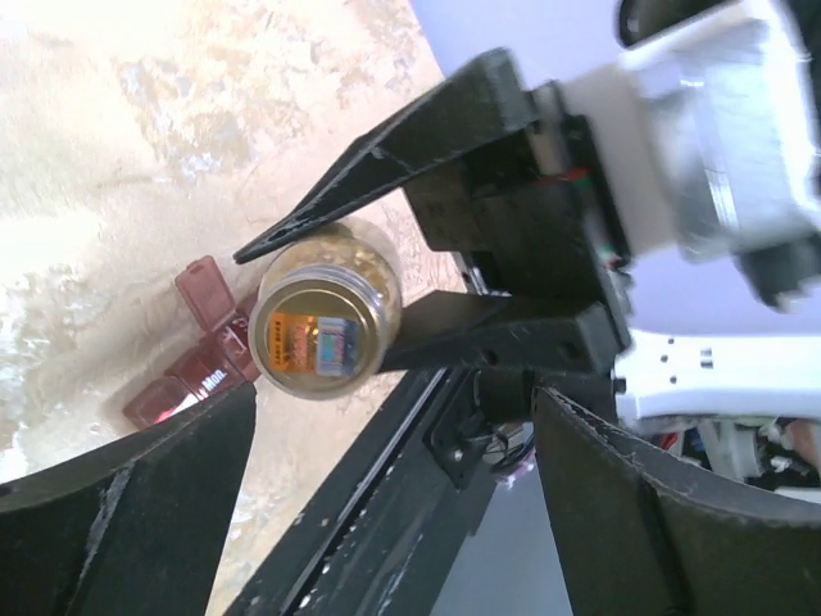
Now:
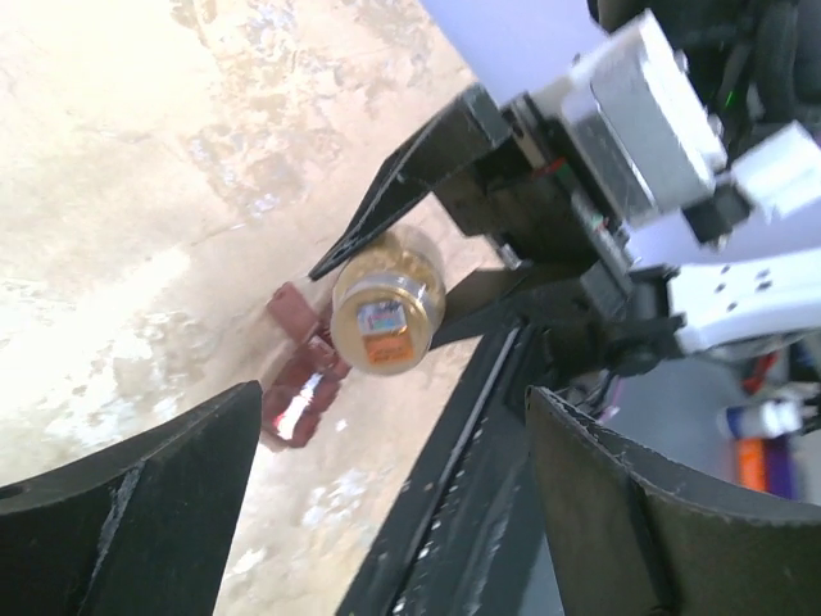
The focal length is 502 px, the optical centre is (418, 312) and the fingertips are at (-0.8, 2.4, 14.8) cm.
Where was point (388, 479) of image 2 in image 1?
[279, 508]
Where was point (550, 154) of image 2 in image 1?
[570, 161]
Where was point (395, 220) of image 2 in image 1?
[358, 206]
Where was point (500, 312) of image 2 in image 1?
[464, 344]
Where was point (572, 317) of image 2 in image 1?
[554, 363]
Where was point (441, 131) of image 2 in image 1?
[448, 97]
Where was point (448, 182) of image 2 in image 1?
[427, 177]
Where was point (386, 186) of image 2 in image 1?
[357, 161]
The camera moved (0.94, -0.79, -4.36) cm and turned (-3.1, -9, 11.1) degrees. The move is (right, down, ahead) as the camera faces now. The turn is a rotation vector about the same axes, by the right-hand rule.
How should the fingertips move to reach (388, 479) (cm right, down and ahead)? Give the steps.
In image 1: (279, 508)
Lens distortion: small
Corrected for the turn = (279, 508) rotated by (3.1, 9, -11.1) degrees = (398, 488)
Shift in x = 398 - 388 = 10 px
Pixels from centre = 398 - 418 = -20 px
Depth = (focal length * move right - pixels from centre * move ahead) / shift = (502 * 0.94 - (-20) * (-4.36)) / 10 = (471.88 - 87.2) / 10 = 384.68 / 10 = 38.5 cm
Right of the camera = (x - centre x) * depth / focal length = (388 - 418) * 38.5 / 502 = -2.3 cm
Down from the camera = (y - centre y) * depth / focal length = (479 - 312) * 38.5 / 502 = 12.8 cm
From the fingertips = (right, down, depth) - fingertips = (-2.3, 12.8, 38.5) - (-0.8, 2.4, 14.8) = (-1.5, 10.4, 23.7) cm
Between the fingers? no
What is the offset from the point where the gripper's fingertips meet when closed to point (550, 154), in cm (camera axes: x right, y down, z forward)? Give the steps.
In image 1: (570, 161)
Lens distortion: small
Corrected for the turn = (570, 161) rotated by (3.1, 9, -11.1) degrees = (627, 84)
Shift in x = 627 - 550 = 77 px
Pixels from centre = 627 - 418 = 209 px
Depth = (focal length * move right - pixels from centre * move ahead) / shift = (502 * 0.94 - 209 * (-4.36)) / 77 = (471.88 - (-911.24)) / 77 = 1383.12 / 77 = 18.0 cm
Right of the camera = (x - centre x) * depth / focal length = (550 - 418) * 18.0 / 502 = 4.7 cm
Down from the camera = (y - centre y) * depth / focal length = (154 - 312) * 18.0 / 502 = -5.7 cm
From the fingertips = (right, down, depth) - fingertips = (4.7, -5.7, 18.0) - (-0.8, 2.4, 14.8) = (5.5, -8.1, 3.2) cm
Between the fingers? no
